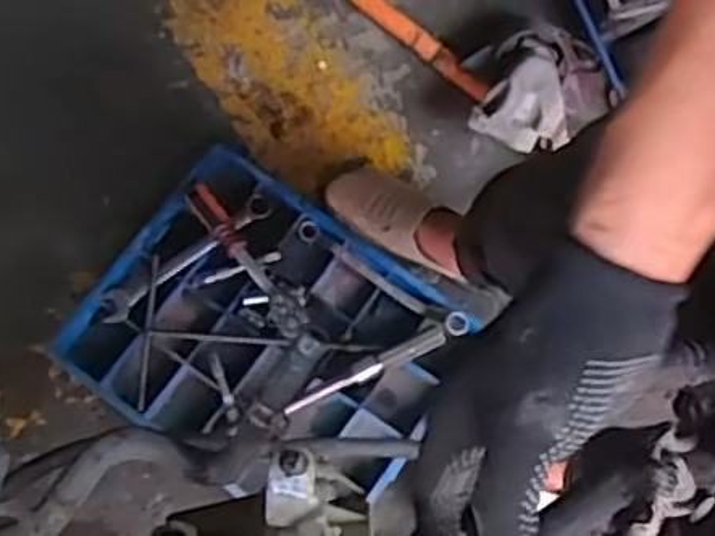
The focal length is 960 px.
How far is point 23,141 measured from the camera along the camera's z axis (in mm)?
1383

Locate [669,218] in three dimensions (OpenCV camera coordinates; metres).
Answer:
(0.118, -0.019, 0.361)

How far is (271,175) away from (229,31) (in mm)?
261

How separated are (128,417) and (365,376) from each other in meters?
0.311

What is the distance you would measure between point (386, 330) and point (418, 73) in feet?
1.329

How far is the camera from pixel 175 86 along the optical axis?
140.4 cm

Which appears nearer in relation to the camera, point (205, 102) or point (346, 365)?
point (346, 365)

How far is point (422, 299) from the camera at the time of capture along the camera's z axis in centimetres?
127.0

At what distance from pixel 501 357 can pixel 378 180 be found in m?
0.966

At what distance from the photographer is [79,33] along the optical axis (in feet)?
4.721

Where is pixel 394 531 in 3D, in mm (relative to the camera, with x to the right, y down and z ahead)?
(48, 343, 1247)

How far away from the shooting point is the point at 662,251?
36.7cm

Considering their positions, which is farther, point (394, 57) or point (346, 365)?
point (394, 57)

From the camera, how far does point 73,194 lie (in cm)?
138.1

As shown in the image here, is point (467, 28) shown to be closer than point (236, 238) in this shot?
No

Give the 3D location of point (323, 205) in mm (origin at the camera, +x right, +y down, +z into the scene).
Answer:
(-47, -86, 1326)

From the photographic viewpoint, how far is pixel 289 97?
4.633 ft

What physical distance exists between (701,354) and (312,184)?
0.956 meters

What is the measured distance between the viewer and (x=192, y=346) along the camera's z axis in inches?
49.68

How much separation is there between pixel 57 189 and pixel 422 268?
0.533 metres

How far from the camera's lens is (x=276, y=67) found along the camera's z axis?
4.671ft
